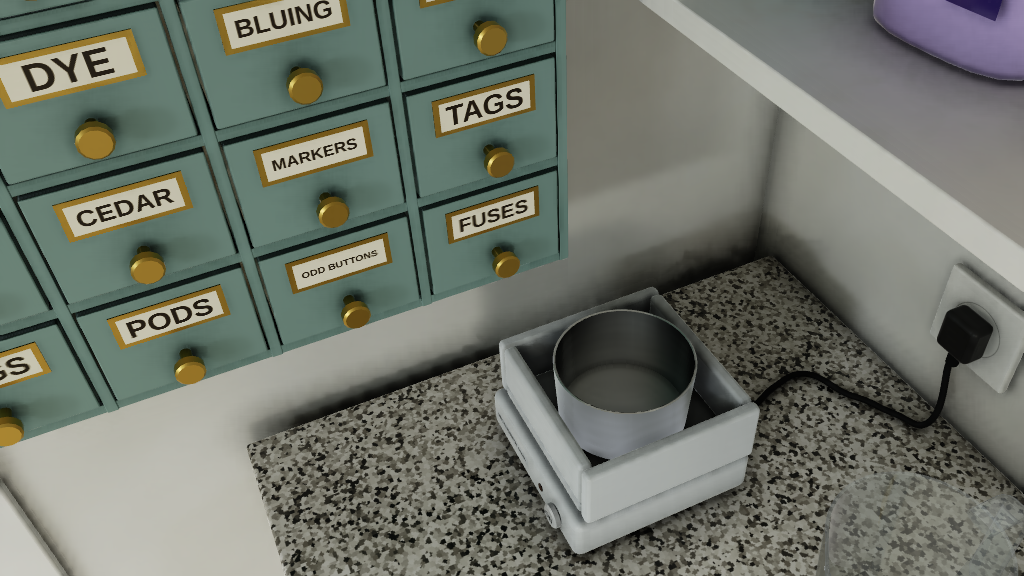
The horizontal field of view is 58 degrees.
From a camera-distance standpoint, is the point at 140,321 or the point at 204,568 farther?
the point at 204,568

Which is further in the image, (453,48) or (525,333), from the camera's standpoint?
(525,333)

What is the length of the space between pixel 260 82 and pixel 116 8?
0.09 metres

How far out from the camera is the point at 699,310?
1.00m

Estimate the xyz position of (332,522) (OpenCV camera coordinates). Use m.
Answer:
(-0.159, 0.207, 0.820)

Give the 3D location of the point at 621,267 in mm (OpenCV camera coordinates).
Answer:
(119, -22, 1011)

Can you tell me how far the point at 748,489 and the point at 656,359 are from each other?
0.460ft

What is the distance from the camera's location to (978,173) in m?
0.46

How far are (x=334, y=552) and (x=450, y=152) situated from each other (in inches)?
15.00

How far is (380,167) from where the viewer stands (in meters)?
0.60

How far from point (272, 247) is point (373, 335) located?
317mm

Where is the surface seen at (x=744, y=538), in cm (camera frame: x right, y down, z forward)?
(19.7, 21.3, 78.9)

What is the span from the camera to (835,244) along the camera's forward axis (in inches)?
37.35

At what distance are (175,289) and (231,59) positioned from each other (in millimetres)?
161

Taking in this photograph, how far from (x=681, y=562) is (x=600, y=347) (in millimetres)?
198

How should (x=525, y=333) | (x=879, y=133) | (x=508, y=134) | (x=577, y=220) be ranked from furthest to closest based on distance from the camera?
(x=577, y=220) → (x=525, y=333) → (x=508, y=134) → (x=879, y=133)

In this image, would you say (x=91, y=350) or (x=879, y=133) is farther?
(x=91, y=350)

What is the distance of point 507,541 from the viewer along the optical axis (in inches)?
31.41

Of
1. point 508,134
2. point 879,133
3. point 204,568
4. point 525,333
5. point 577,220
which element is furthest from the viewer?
point 204,568

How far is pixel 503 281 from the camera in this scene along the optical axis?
94.8 cm

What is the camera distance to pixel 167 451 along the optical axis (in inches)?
35.29

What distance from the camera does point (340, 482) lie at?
2.795 feet

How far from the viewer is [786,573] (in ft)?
2.50
